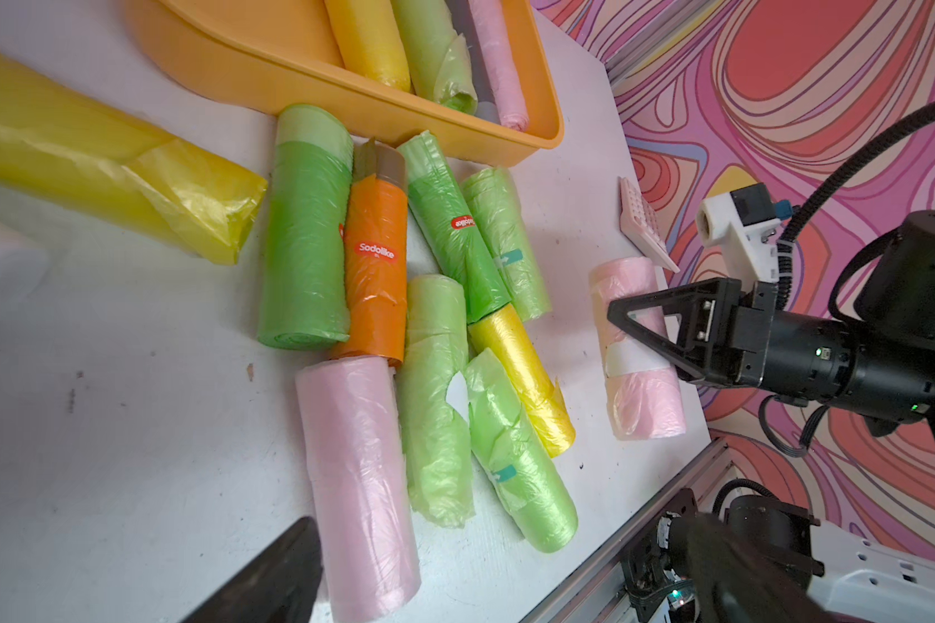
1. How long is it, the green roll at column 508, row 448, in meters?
Roughly 0.155 m.
